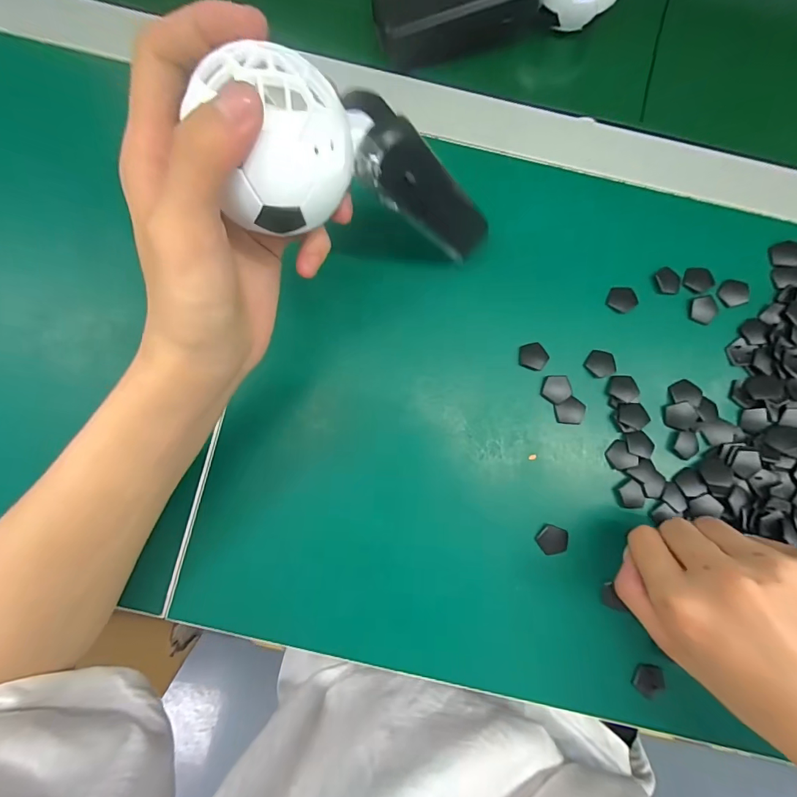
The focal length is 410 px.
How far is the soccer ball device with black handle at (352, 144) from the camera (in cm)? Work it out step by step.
Edges: (186, 88), (479, 244)
True size ≈ 15.8 cm
Apparent size = sqrt((479 - 186)^2 + (244 - 88)^2) = 332 px
Depth = focal length * true size / apparent size = 410 * 15.8 / 332 = 19.5 cm
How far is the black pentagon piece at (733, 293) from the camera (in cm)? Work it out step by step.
Edges: (716, 293), (749, 293)
True size ≈ 2.2 cm
Apparent size = 749 - 716 = 33 px
Depth = focal length * true size / apparent size = 410 * 2.2 / 33 = 27.3 cm
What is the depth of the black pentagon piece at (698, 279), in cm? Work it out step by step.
Edges: (682, 281), (714, 281)
True size ≈ 2.2 cm
Apparent size = 714 - 682 = 32 px
Depth = focal length * true size / apparent size = 410 * 2.2 / 32 = 28.2 cm
